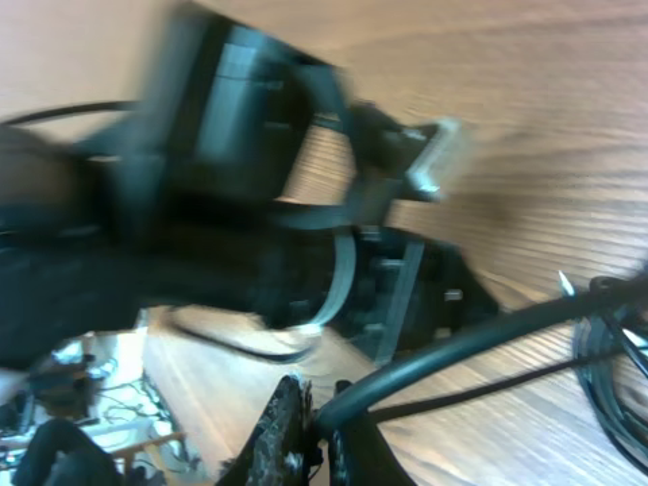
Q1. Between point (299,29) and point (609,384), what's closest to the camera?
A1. Point (609,384).

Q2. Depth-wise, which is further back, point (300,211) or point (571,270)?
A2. Point (571,270).

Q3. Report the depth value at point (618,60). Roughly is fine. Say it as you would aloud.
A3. Thirty-one centimetres.

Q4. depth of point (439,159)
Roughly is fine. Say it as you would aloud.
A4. Twenty-three centimetres.

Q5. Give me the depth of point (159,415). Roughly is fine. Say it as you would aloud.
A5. Two hundred seventy-four centimetres.

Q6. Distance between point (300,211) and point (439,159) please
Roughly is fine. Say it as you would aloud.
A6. Eight centimetres.

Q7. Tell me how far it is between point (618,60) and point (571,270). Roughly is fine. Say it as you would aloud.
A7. Sixteen centimetres.

